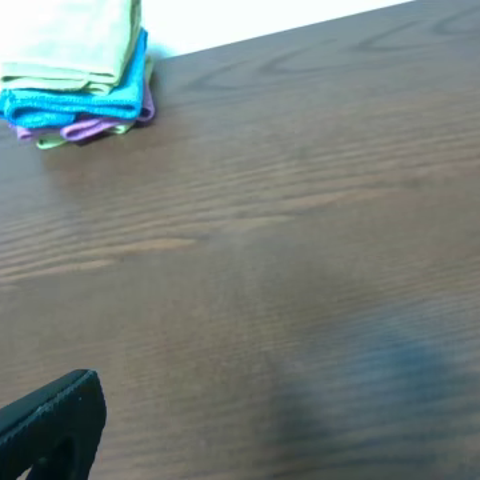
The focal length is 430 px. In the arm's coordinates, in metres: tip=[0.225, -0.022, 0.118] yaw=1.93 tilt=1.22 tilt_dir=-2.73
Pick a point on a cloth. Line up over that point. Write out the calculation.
Cloth: pixel (71, 48)
Spot straight below the gripper: below the picture
Offset right in the picture: about -0.212 m
Offset up in the picture: about 0.347 m
Picture right, in the arm's axes = (cos(yaw), sin(yaw)) = (cos(1.93), sin(1.93)) = (-0.352, 0.936)
Picture up, in the arm's axes = (-sin(yaw), cos(yaw)) = (-0.936, -0.352)
Move = offset right * picture right + offset up * picture up = -0.212 * (-0.352, 0.936) + 0.347 * (-0.936, -0.352) = (-0.250, -0.321) m
Target = tip + move = (0.225, -0.022) + (-0.250, -0.321) = (-0.025, -0.343) m
Length of the move = sqrt((-0.250)^2 + (-0.321)^2) = 0.407 m
Lined up before moving (within 0.02 m)? 0.407 >= 0.02, so no
